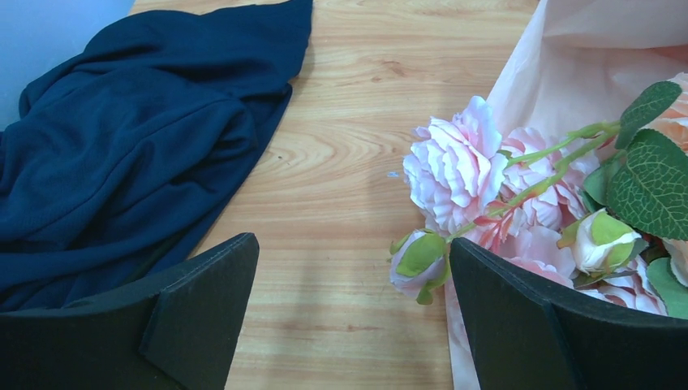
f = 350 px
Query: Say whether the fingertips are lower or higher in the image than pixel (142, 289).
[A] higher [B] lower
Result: A
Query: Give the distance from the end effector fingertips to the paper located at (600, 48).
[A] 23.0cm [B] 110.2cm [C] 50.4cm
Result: A
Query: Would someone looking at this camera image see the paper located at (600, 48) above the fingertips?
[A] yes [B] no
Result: A
